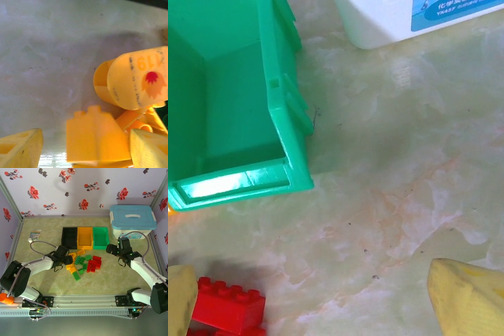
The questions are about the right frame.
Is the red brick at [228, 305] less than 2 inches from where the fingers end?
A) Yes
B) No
B
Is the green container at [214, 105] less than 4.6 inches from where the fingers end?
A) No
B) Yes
A
